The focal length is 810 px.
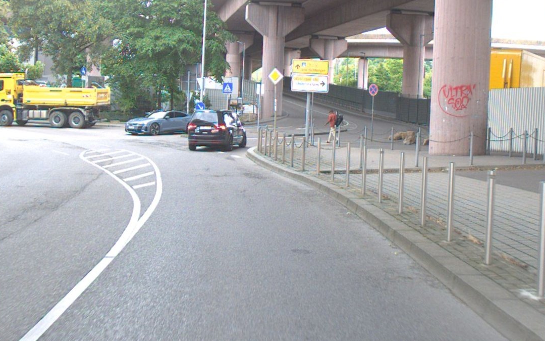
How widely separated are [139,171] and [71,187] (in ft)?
17.3

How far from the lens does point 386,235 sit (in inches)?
455

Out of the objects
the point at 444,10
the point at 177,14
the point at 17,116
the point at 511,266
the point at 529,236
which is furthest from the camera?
the point at 177,14

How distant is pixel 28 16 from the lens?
59305 mm

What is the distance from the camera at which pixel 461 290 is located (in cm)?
763

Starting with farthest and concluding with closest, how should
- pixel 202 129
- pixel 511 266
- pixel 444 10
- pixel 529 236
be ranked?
pixel 202 129 → pixel 444 10 → pixel 529 236 → pixel 511 266

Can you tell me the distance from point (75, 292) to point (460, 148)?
22430mm

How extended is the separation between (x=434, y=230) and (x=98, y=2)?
54.7 m

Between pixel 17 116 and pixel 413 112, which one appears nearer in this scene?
pixel 17 116

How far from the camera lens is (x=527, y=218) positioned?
491 inches

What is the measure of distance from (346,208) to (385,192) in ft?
7.48

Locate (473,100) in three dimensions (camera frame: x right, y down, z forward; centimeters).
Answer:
(690, -230, 2797)

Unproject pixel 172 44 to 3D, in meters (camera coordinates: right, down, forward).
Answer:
(-7.27, -8.78, 59.02)

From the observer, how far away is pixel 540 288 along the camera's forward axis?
280 inches

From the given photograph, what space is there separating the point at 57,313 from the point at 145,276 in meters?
1.67

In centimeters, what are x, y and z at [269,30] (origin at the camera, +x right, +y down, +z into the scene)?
(-30, -1236, 7481)

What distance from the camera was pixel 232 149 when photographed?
117 ft

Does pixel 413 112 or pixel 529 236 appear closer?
pixel 529 236

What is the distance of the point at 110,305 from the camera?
6804 mm

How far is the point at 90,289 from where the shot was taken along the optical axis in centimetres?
741

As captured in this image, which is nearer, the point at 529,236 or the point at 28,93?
the point at 529,236

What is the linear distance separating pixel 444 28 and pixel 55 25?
3792cm

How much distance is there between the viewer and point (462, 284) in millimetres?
7642
